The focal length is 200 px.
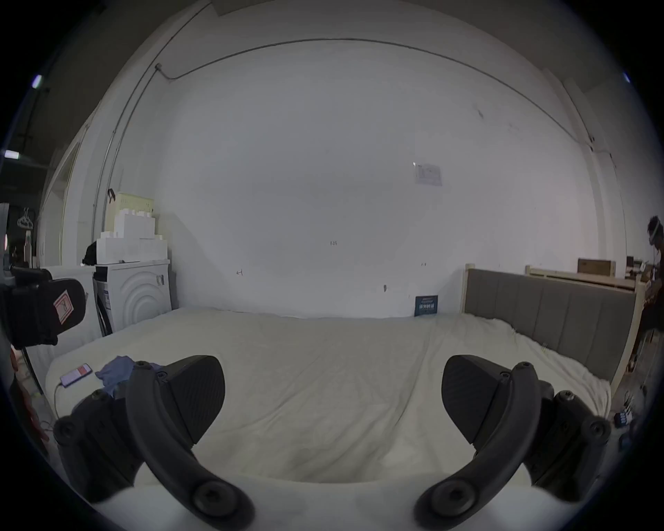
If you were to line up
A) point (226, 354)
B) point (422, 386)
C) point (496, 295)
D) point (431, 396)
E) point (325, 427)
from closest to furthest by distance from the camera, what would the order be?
1. point (325, 427)
2. point (431, 396)
3. point (422, 386)
4. point (226, 354)
5. point (496, 295)

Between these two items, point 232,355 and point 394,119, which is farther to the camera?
point 394,119

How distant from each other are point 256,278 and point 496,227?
6.166 ft

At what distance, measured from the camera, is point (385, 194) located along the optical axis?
1.216m

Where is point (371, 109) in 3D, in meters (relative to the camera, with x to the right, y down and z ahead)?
(0.307, -1.193, 1.170)

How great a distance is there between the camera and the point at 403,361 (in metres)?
0.624

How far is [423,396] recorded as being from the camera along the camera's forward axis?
0.422 meters

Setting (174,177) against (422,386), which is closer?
(422,386)

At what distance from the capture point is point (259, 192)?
1.227 meters

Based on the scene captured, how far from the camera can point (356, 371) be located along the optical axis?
58.3cm

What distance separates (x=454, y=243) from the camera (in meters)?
1.221

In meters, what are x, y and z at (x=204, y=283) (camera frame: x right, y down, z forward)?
(-0.940, 0.129, 1.257)

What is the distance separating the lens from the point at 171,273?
4.140 feet

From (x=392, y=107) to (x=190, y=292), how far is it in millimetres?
2135

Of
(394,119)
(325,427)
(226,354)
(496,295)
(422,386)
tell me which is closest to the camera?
(325,427)

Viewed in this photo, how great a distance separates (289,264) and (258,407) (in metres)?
0.933

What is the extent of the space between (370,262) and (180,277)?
1455 mm

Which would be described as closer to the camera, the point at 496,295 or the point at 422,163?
the point at 496,295

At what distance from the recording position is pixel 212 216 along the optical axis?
1.241 meters

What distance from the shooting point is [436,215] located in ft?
3.987

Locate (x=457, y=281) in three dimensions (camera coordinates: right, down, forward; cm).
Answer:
(91.1, 11.1, 123.2)

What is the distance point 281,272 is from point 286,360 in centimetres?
69.4

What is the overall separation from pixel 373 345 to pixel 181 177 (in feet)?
6.085
